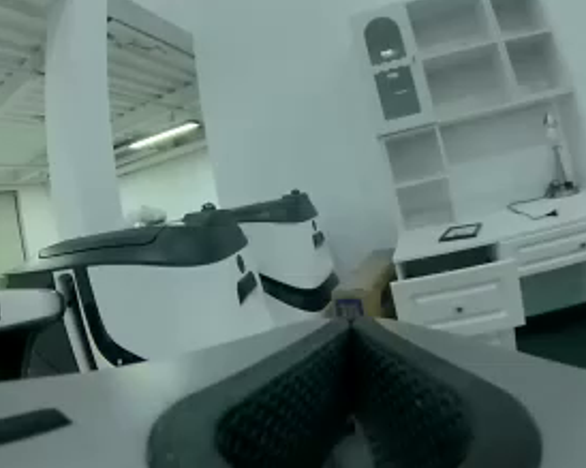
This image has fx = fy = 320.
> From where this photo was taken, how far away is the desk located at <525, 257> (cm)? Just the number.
98.4
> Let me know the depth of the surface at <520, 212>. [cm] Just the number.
123.9
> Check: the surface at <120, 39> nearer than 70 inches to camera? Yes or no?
No.
